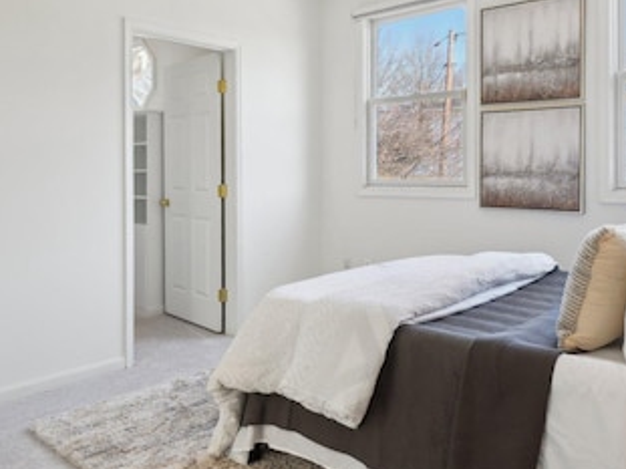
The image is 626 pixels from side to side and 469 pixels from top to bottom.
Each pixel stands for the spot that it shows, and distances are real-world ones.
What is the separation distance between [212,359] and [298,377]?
1.80m

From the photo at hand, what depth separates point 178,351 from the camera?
3.92 m

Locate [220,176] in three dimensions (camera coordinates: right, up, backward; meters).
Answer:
(-0.67, 0.43, -4.25)

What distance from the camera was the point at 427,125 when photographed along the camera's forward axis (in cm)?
420

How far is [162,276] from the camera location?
4.98 m

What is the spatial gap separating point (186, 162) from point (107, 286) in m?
1.37

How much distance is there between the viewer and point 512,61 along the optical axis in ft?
11.8

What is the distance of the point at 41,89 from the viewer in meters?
3.11

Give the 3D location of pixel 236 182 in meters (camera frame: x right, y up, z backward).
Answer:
(-0.54, 0.38, -4.17)

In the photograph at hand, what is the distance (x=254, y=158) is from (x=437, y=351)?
2696 mm

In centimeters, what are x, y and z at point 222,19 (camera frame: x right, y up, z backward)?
(-62, 147, -393)

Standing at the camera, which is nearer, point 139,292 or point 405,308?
point 405,308

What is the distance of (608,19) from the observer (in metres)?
3.25

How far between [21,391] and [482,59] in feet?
10.8

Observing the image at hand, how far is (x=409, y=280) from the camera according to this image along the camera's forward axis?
2.32 metres

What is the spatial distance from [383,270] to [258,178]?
194 cm

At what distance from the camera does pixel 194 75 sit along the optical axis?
14.4ft

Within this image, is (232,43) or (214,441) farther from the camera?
(232,43)

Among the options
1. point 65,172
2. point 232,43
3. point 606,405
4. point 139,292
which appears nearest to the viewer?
point 606,405

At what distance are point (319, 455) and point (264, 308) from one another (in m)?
0.55

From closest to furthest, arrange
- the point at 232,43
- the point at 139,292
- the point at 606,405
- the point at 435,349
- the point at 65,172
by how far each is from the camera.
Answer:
1. the point at 606,405
2. the point at 435,349
3. the point at 65,172
4. the point at 232,43
5. the point at 139,292

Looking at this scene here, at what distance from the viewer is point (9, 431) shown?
2729mm

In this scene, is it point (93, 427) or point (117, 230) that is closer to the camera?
point (93, 427)
